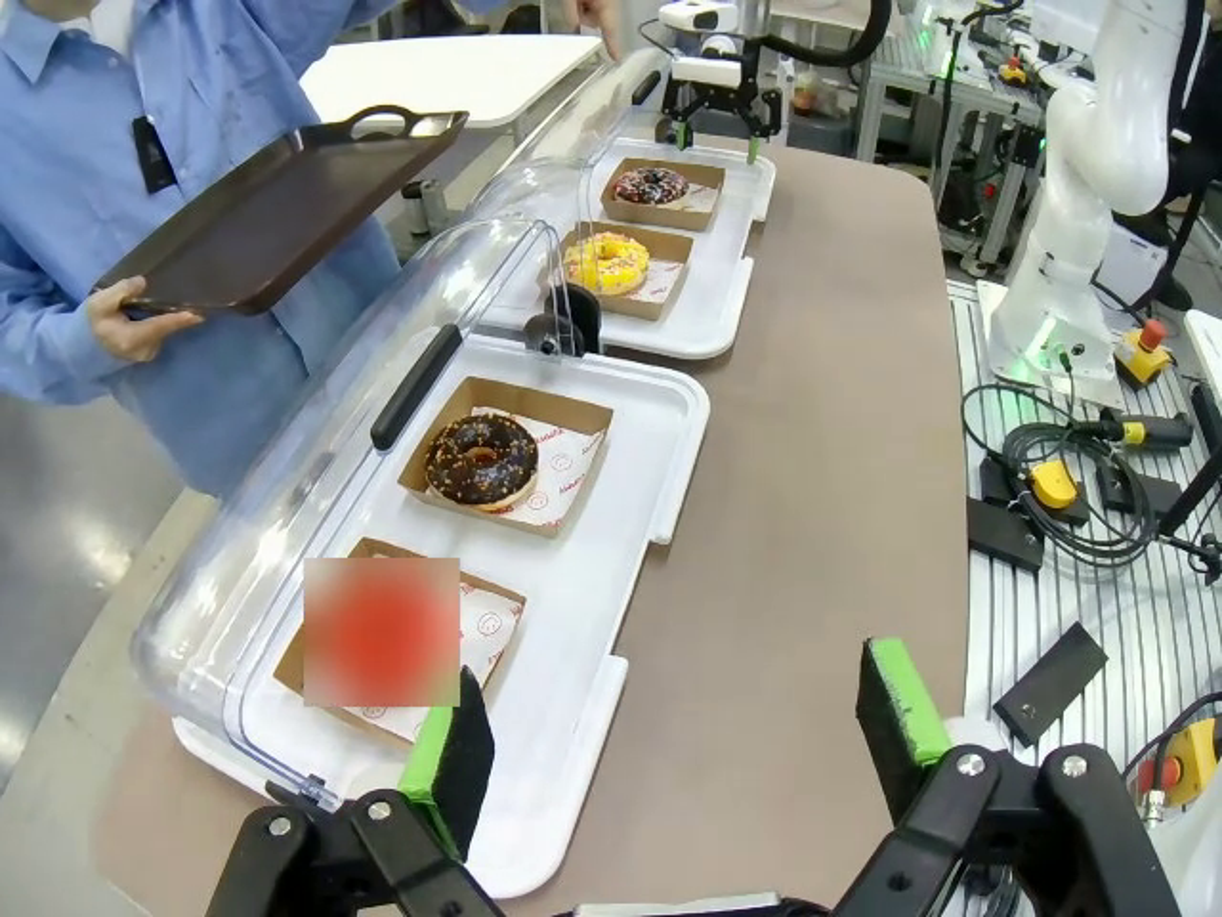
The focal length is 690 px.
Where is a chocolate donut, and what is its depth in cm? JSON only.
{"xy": [482, 463], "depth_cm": 54.2}
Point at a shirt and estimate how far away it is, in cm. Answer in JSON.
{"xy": [214, 67], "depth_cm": 47.4}
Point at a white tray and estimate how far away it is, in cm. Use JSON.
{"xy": [558, 682], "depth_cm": 45.4}
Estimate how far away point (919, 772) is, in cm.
9.3
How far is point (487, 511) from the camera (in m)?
0.528
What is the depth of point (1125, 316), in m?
1.912
